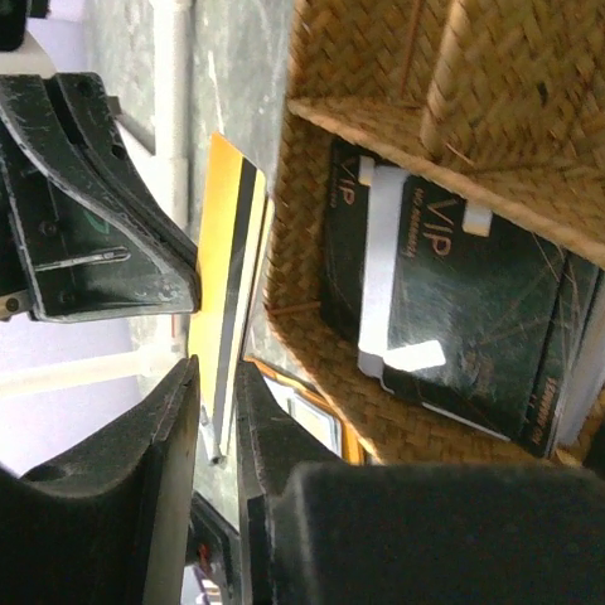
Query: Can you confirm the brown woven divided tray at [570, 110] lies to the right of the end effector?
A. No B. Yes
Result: B
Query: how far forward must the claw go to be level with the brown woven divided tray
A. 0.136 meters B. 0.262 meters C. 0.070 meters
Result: C
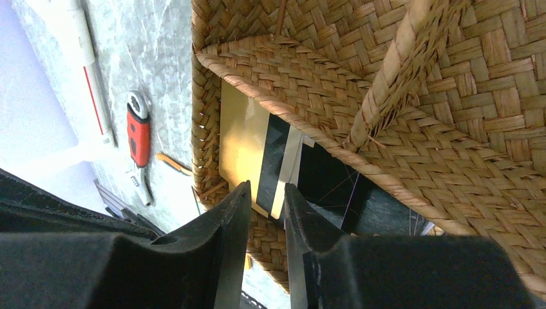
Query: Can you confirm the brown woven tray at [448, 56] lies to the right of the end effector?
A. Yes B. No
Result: A
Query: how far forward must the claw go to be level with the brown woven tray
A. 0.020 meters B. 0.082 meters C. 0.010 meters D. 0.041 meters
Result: A
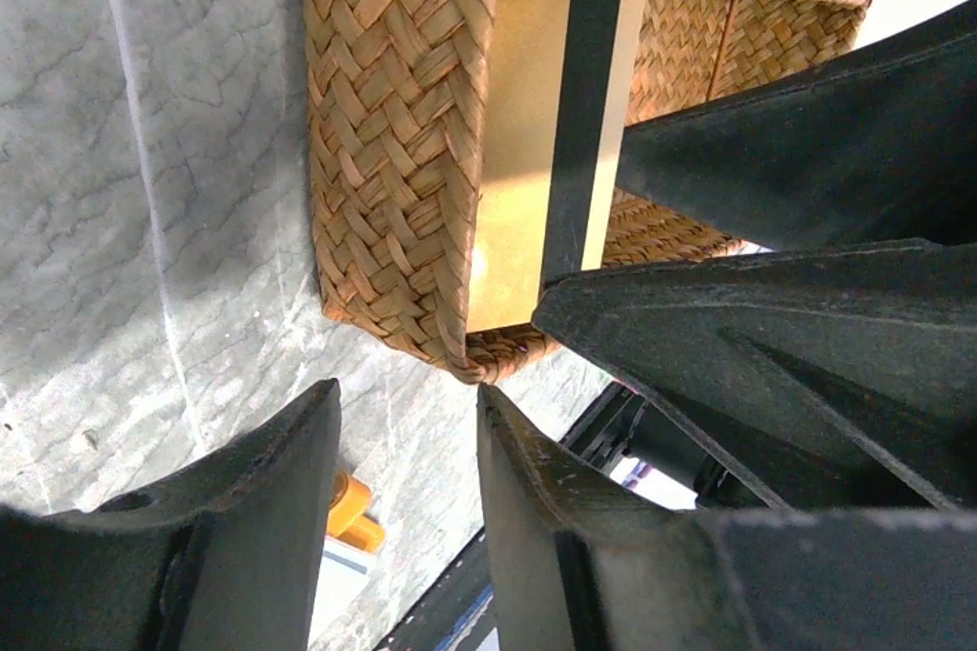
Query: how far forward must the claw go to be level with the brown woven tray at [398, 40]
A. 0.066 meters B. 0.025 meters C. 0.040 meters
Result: C
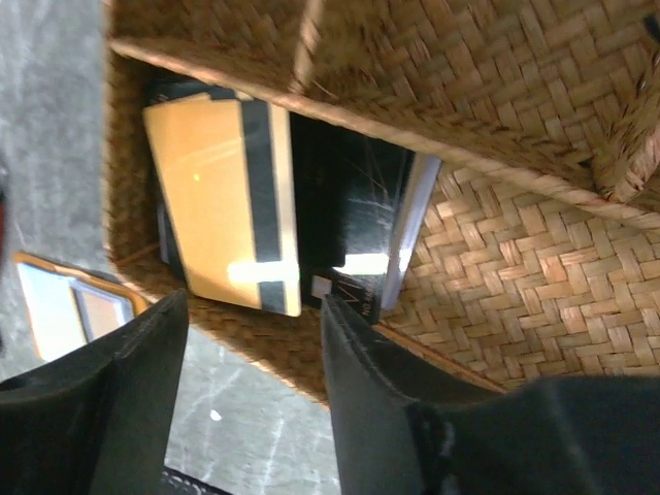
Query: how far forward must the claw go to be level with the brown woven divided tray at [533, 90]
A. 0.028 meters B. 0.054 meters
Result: B
